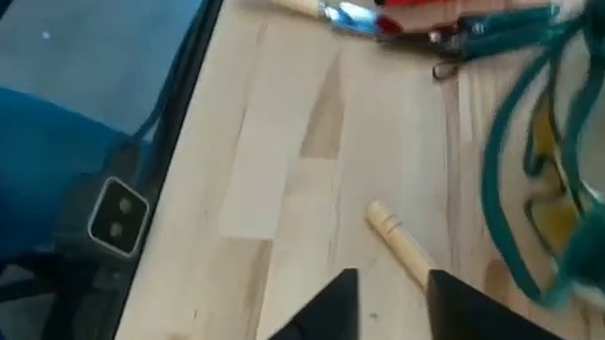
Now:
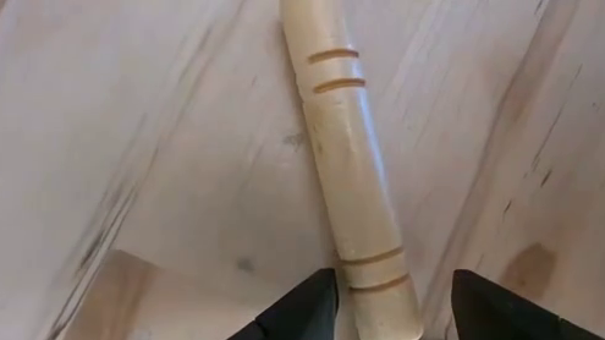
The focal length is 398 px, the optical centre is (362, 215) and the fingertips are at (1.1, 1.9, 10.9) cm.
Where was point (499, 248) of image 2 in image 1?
[475, 266]
